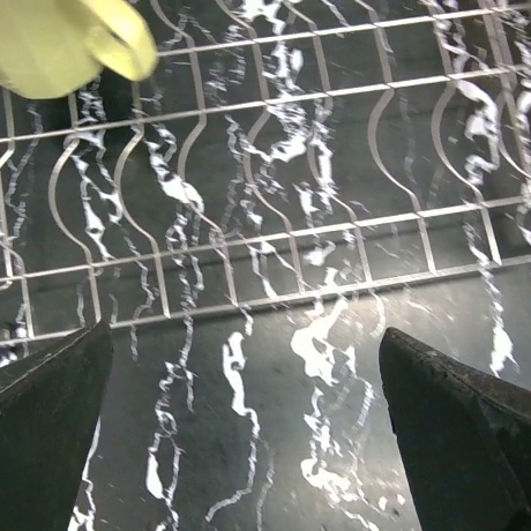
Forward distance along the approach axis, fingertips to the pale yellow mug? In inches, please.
The pale yellow mug: 6.3 inches.
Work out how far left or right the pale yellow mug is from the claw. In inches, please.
That's 3.4 inches to the left.
